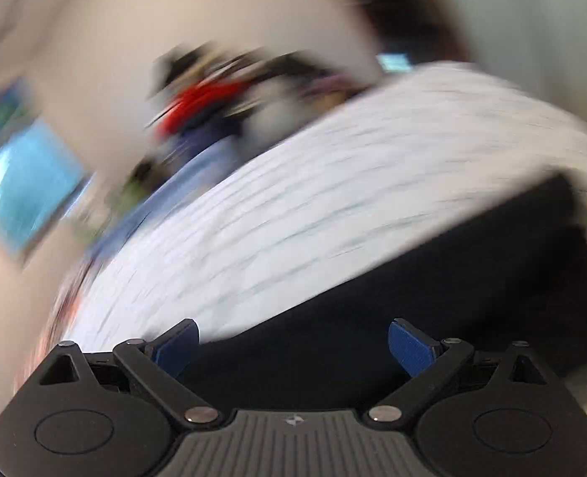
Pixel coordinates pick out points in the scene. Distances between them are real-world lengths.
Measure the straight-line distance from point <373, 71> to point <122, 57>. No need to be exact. 218 cm
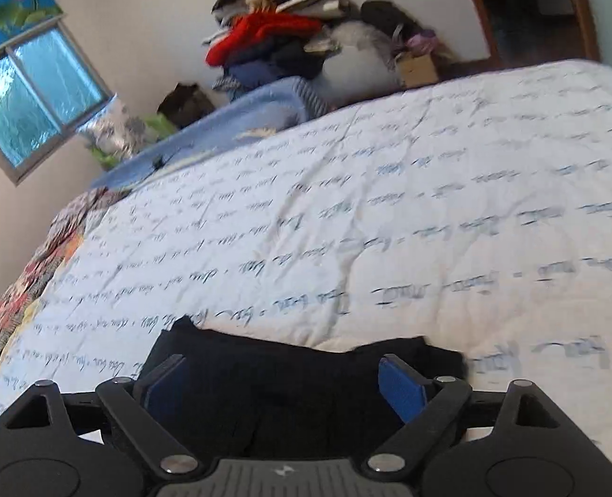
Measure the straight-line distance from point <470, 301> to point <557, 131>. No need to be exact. 27 cm
